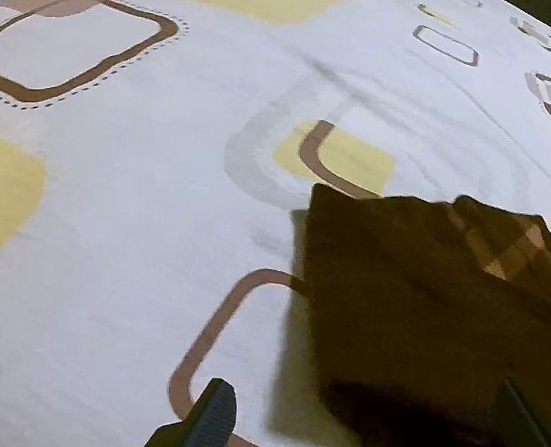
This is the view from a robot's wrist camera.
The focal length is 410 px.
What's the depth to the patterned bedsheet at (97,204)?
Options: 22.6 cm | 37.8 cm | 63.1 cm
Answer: 22.6 cm
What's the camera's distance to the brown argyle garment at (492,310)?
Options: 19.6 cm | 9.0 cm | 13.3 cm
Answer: 19.6 cm
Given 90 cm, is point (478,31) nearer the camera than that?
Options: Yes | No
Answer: Yes
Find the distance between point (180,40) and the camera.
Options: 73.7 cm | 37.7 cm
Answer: 37.7 cm
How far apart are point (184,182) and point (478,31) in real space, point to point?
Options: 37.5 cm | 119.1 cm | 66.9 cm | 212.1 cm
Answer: 66.9 cm
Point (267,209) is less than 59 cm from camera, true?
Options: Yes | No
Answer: Yes
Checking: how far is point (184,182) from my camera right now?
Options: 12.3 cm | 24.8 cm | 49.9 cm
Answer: 24.8 cm
